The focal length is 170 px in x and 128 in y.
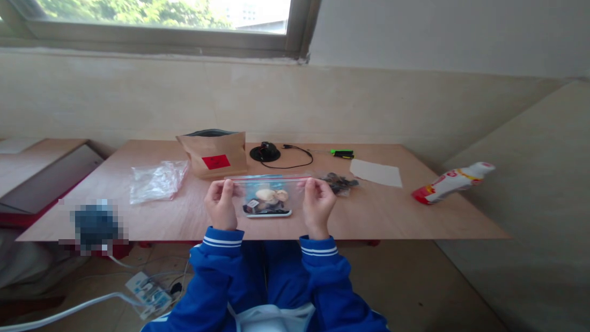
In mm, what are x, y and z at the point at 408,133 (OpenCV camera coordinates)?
(483, -188, 841)

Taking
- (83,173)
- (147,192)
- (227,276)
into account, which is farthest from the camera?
(83,173)

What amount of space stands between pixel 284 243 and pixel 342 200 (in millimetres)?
239

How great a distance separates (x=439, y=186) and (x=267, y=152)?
53.6cm

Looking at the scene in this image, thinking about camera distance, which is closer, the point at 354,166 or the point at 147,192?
the point at 147,192

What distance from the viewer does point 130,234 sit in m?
0.352

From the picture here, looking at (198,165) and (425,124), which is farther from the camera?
(425,124)

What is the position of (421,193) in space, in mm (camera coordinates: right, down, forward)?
(376, 112, 592)

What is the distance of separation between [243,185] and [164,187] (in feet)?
1.094

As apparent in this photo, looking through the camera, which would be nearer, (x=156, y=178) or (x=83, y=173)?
(x=156, y=178)

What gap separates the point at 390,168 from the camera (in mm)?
725

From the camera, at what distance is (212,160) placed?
0.457 m

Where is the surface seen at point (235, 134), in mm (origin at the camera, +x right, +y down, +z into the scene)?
(-156, -111, 427)

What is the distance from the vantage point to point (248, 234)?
1.377 feet

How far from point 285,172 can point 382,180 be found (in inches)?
13.25

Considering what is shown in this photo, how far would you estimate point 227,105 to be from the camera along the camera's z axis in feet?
1.920

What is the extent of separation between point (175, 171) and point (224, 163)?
0.184 m

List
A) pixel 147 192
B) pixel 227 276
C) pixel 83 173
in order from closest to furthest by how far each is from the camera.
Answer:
pixel 227 276 → pixel 147 192 → pixel 83 173

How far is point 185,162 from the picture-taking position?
0.575 metres

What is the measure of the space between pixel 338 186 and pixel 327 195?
0.243 metres

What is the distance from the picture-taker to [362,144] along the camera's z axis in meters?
0.851

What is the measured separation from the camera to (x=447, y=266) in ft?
3.286

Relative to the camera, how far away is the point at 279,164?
646 millimetres
